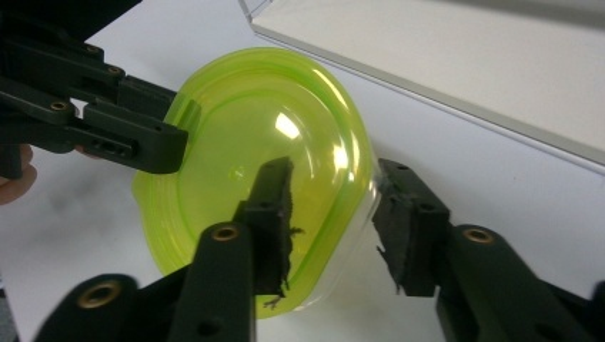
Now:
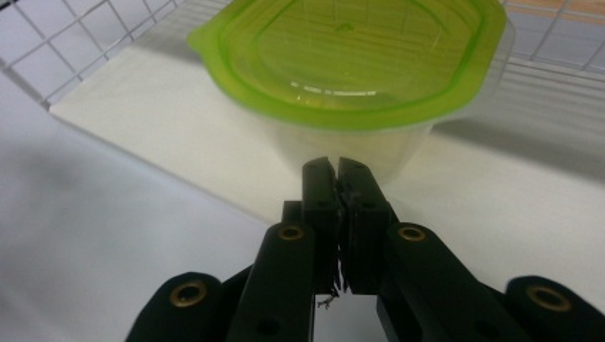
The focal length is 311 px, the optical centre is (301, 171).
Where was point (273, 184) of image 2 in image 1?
[435, 67]
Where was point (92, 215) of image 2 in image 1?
hidden
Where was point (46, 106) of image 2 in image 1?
[250, 18]
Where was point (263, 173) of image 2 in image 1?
[426, 60]
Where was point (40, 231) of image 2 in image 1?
hidden
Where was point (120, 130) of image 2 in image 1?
[307, 33]
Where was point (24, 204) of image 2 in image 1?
hidden
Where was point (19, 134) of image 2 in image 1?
[226, 42]
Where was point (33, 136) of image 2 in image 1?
[236, 43]
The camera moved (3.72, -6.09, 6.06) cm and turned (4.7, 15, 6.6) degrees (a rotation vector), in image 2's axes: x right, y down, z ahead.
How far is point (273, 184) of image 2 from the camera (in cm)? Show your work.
Same point in image 1: (435, 67)
Lens distortion: small
Corrected for the turn = (435, 67) rotated by (-4.7, -15, -6.6) degrees = (335, 92)
Shift in y = 92 - 184 = -92 px
Pixels from centre = 92 - 171 = -79 px
Depth = (focal length · move down - pixels from centre · move ahead) / shift = (311 · (-6.09) - (-79) · 6.06) / (-92) = (-1893.99 - (-478.74)) / (-92) = -1415.25 / (-92) = 15.4 cm
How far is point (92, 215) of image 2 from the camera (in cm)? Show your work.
Same point in image 1: hidden, so can't triangulate
Depth by eye ≈ 17.0 cm
